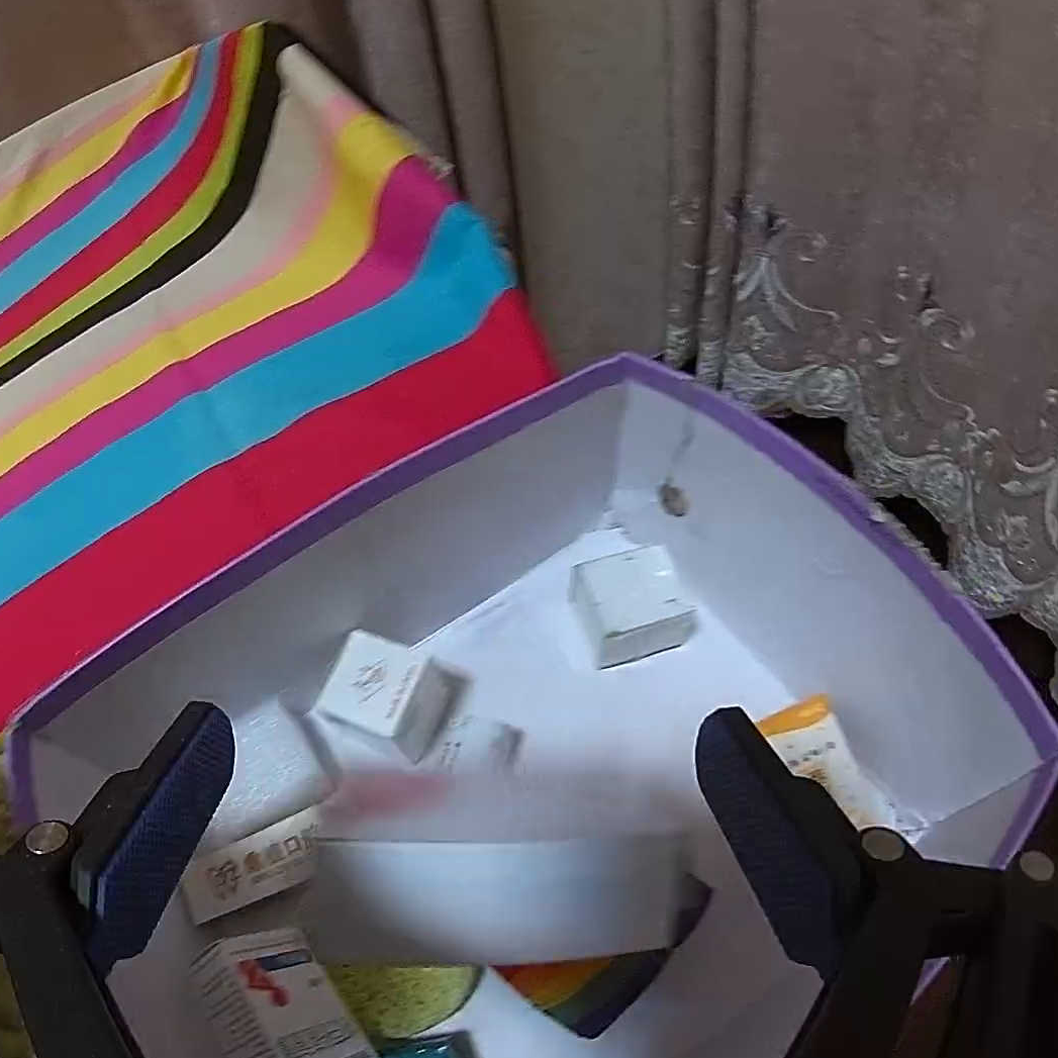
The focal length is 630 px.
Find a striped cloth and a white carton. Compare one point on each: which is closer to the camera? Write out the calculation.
Striped cloth: pixel (199, 299), depth ≈ 36.3 cm
White carton: pixel (384, 691), depth ≈ 25.0 cm
Depths: 25.0 < 36.3
Closer to the camera: white carton
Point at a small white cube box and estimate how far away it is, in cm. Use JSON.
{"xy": [632, 609], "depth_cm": 26.6}
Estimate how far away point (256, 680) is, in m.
0.252
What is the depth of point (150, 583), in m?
0.221
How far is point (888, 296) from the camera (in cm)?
65.2
